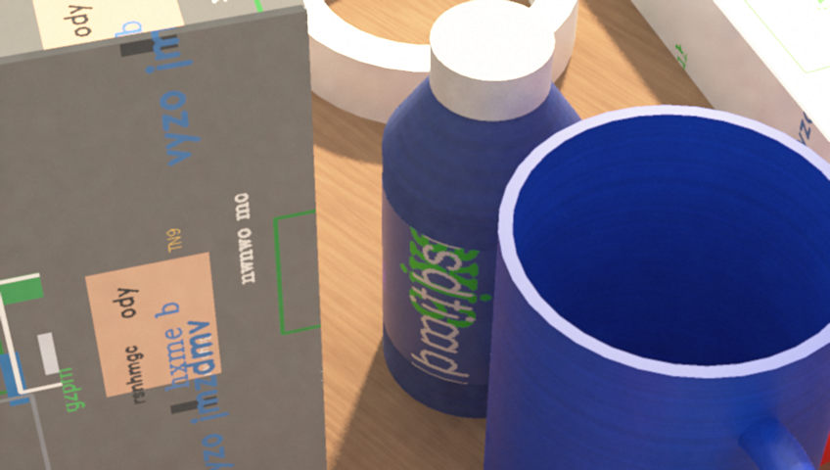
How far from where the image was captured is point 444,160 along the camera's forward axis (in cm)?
44.4

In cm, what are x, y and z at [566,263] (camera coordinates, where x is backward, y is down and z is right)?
(-44.8, 0.7, 3.7)

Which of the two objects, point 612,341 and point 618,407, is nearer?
point 618,407

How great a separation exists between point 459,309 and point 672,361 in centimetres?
6.0

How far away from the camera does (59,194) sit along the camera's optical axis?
0.30 metres

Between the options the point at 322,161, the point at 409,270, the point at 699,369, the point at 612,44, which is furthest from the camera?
the point at 612,44

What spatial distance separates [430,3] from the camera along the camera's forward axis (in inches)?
24.67

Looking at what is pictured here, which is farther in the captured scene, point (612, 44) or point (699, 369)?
point (612, 44)

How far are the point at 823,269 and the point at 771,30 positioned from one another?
0.16 m

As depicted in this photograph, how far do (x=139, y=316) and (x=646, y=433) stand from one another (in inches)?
4.54

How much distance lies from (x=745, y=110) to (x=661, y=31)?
2.17 inches

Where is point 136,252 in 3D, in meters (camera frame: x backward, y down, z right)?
(-0.317, 0.003, -0.049)

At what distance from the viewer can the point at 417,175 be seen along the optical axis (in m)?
0.45

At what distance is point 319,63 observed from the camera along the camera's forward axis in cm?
58.2

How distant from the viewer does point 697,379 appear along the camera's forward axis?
36.8cm

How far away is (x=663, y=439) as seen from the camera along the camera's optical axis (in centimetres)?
38.2

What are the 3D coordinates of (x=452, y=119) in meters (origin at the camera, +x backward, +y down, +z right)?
(-0.442, -0.028, 0.009)

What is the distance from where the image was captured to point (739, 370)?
1.209 ft

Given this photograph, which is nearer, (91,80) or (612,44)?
(91,80)

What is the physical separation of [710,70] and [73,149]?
0.33 m

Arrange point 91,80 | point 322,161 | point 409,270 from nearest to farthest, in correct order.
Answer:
point 91,80 < point 409,270 < point 322,161

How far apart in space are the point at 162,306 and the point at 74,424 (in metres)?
0.03

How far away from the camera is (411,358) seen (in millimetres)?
496
